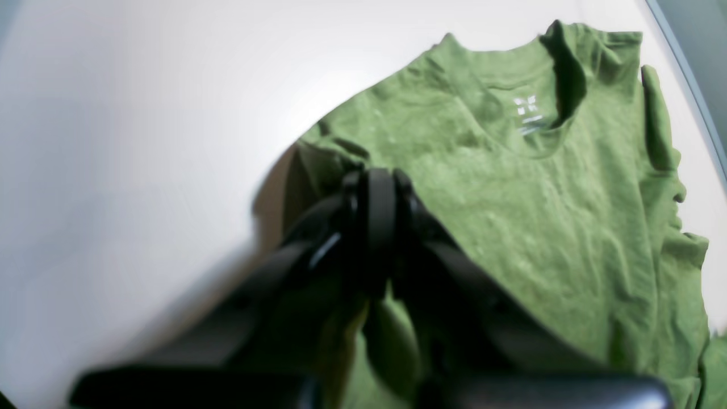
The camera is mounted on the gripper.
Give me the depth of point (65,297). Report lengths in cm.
The distance between the lens and point (65,297) is 11.0 centimeters.
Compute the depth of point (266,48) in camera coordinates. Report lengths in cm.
The distance from the camera to point (266,48) is 15.7 centimeters.
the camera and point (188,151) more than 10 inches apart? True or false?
False.
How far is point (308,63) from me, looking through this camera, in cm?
Point (308,63) is at a depth of 16.7 centimeters.
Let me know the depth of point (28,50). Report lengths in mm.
Point (28,50) appears at a camera distance of 110 millimeters.
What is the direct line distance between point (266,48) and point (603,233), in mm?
Point (603,233) lies at a distance from point (266,48) of about 293 millimeters.
